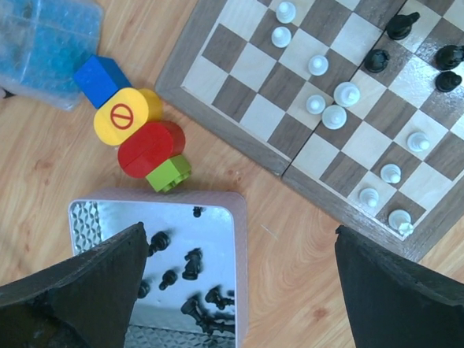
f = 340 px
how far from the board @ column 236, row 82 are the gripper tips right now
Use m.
0.185 m.
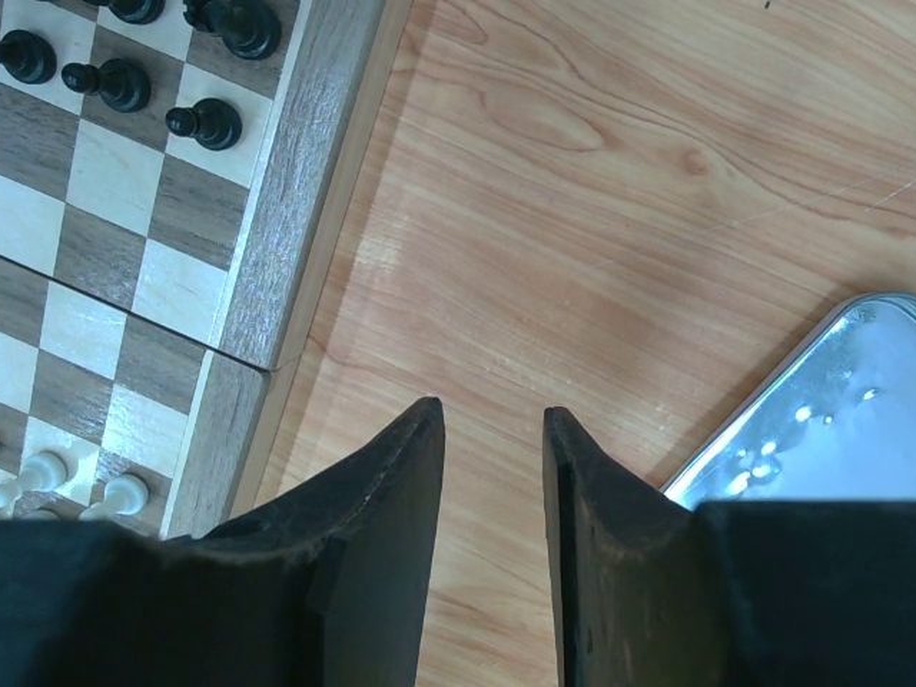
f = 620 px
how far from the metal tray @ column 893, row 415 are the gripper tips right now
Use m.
0.157 m.
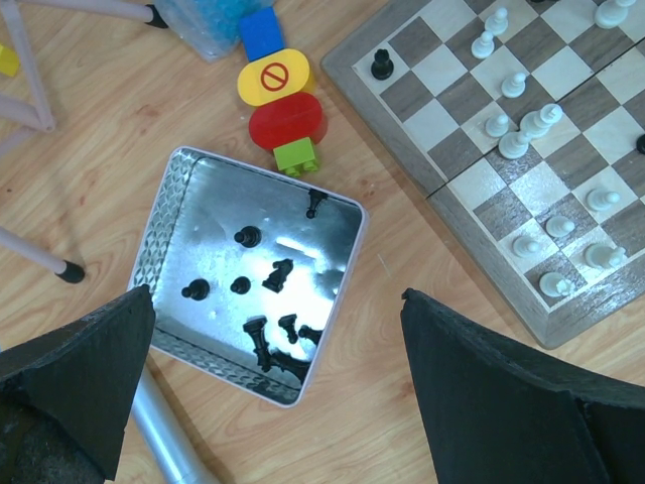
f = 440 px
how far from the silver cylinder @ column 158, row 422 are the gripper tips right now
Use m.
0.298 m.
